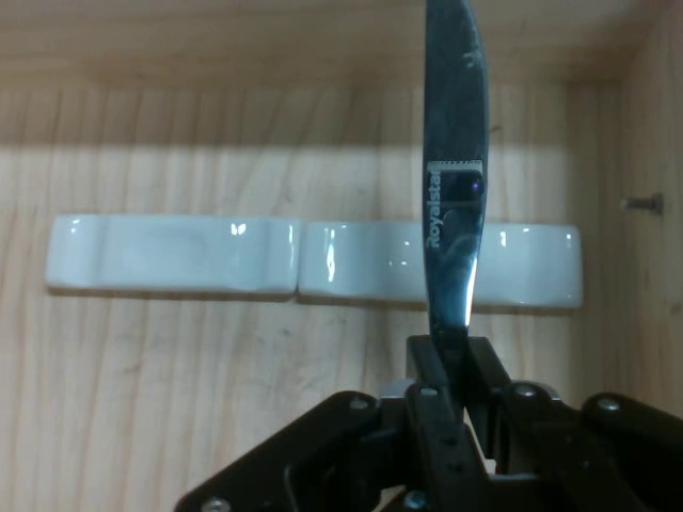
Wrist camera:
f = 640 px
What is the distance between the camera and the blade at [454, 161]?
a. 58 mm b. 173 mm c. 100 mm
b. 173 mm
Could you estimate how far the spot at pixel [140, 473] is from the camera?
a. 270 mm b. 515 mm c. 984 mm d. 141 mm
a. 270 mm
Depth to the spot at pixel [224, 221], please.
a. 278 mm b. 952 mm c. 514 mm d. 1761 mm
a. 278 mm
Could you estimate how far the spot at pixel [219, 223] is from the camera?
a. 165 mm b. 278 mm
b. 278 mm
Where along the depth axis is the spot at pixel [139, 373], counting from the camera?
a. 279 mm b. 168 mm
a. 279 mm
